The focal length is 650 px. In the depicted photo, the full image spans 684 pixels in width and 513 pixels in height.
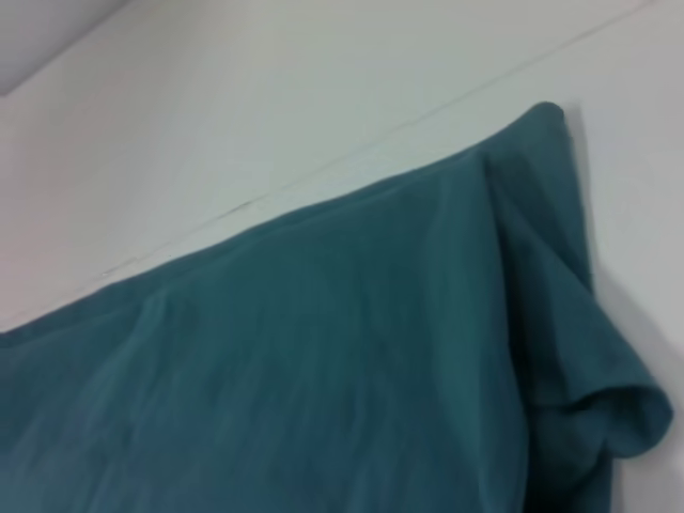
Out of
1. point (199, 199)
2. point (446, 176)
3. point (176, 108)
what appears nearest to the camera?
point (446, 176)

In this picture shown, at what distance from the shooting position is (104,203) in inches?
24.06

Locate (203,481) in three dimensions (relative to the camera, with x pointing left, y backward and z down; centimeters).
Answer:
(7.2, -32.6, 11.1)

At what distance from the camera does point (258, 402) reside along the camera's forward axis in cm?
33.4

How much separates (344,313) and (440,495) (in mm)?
113

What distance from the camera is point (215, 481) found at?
321mm

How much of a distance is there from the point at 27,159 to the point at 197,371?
586 mm

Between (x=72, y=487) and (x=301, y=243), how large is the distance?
0.20 meters

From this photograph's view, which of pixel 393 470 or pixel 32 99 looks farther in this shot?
pixel 32 99

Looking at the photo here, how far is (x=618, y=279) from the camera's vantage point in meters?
0.26

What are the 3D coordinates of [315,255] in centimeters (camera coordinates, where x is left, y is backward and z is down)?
(1.9, -37.0, -0.2)

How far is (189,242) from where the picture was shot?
48.0cm

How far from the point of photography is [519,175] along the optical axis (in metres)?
0.31

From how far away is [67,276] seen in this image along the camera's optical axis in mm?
566

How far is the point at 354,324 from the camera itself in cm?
32.3

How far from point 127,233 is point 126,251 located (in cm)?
2.4

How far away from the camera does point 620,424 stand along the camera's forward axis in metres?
0.23

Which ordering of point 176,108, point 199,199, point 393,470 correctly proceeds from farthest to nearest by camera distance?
point 176,108, point 199,199, point 393,470

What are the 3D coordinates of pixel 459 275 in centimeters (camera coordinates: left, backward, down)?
(-5.1, -29.5, 0.7)

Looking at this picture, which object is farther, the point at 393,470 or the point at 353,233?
the point at 353,233

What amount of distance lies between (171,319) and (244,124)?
0.19 metres

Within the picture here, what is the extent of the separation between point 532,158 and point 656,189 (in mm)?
59

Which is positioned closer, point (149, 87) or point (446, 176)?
point (446, 176)
